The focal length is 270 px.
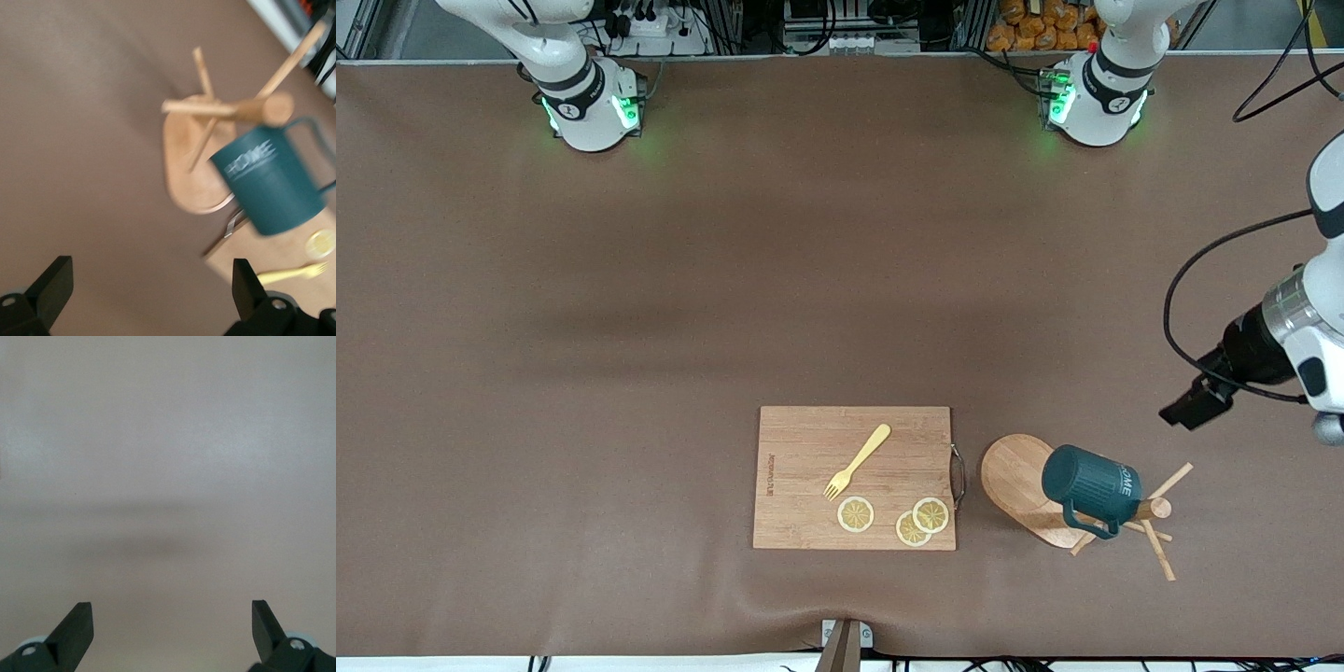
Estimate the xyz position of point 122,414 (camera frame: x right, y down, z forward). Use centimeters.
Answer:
(-9.9, -19.8, 61.0)

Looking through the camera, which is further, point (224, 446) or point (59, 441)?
point (59, 441)

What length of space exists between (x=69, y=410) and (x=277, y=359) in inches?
18.36

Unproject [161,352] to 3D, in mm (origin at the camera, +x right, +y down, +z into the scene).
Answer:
(-14, -324, 583)

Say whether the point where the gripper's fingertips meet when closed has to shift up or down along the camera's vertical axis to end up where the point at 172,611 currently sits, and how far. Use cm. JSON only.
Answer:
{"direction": "down", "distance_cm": 20.3}

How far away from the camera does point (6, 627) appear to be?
0.715 meters

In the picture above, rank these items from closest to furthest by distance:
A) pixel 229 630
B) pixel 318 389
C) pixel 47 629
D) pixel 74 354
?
pixel 318 389 → pixel 74 354 → pixel 229 630 → pixel 47 629

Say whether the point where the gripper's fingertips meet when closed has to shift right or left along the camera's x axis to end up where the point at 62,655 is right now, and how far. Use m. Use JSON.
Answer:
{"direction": "left", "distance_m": 0.049}

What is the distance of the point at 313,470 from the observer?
579 millimetres

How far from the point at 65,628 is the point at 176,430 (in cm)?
52.7

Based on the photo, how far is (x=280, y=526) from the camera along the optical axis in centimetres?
60.4

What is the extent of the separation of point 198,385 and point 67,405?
293mm

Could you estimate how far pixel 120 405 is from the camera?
1.995 ft

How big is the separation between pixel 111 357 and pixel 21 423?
253 mm

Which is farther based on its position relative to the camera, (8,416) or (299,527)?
(8,416)

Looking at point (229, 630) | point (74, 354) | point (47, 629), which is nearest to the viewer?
point (74, 354)

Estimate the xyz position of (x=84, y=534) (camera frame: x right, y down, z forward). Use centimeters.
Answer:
(-19.7, 7.4, 65.9)

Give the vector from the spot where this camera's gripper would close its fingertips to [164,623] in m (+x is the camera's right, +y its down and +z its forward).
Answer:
(-0.012, 0.234, 0.504)

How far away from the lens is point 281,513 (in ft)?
1.968

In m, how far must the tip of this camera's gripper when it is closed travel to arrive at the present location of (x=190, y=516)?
0.464

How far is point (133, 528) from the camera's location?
2.112ft

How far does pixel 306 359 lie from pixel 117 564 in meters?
0.624

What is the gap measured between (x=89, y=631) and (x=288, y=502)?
0.550 m

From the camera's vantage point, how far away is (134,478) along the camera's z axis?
62.7 cm

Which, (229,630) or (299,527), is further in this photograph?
(229,630)

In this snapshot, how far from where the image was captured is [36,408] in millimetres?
630

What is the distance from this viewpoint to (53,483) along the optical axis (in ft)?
2.132
